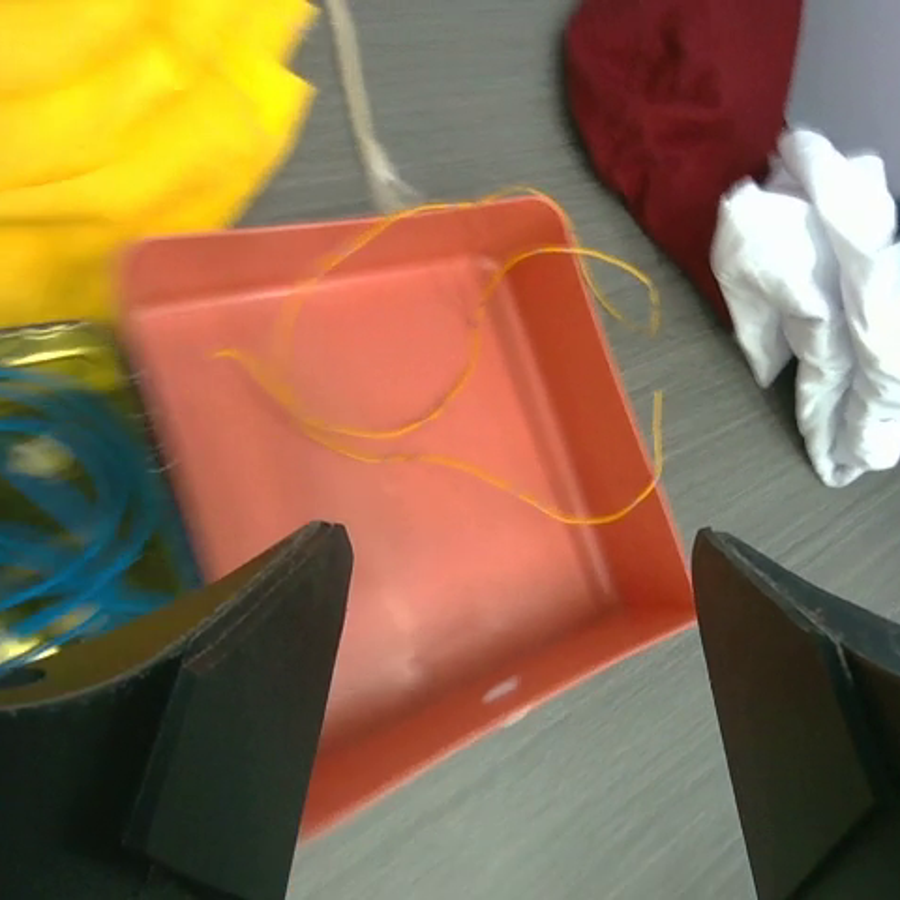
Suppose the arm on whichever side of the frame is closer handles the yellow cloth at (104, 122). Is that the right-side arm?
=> No
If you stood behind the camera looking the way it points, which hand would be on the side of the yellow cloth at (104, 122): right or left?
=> Left
